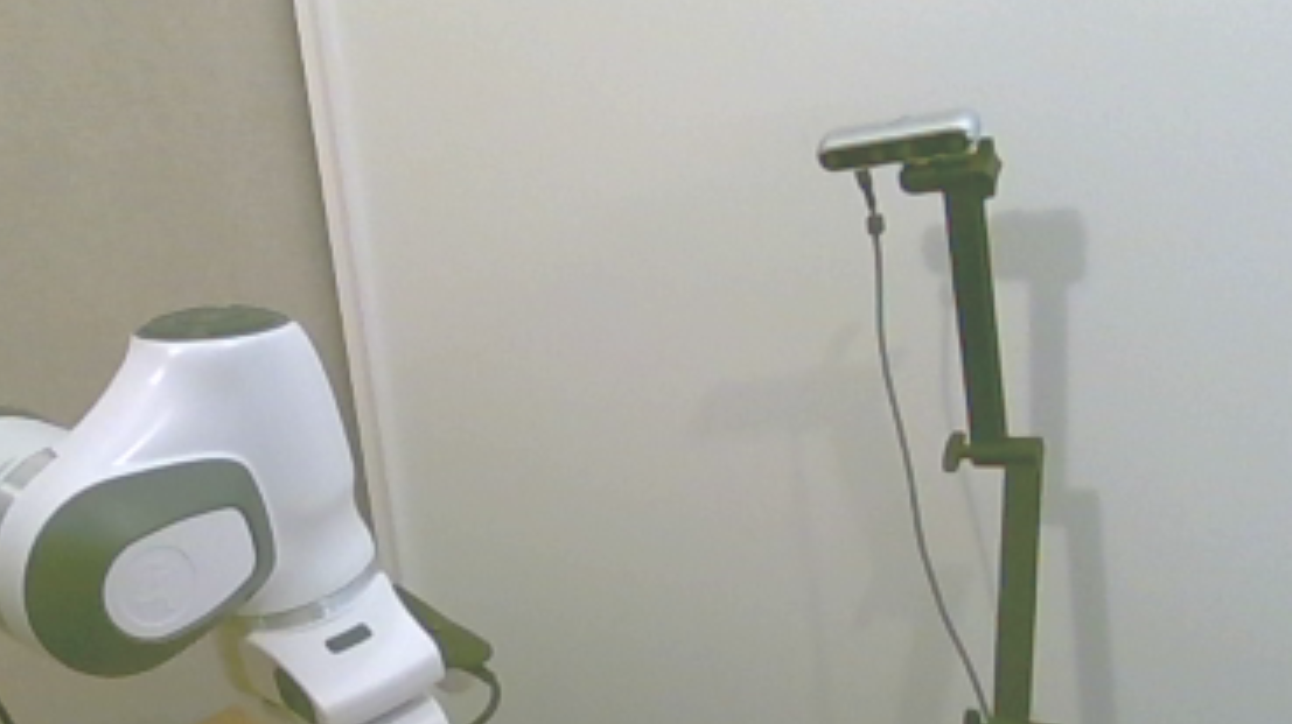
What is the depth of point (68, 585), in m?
0.54
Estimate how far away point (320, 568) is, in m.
0.63
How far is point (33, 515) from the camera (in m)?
0.55
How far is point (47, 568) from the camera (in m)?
0.54
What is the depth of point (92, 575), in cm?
54.3
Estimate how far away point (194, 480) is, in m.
0.57
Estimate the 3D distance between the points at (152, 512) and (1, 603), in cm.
7.6
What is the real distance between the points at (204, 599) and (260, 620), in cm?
6.0
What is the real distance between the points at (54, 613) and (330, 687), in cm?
12.6
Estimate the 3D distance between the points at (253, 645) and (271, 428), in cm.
10.5
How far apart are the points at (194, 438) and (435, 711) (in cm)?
16.4
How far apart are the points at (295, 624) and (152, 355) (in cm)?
13.7
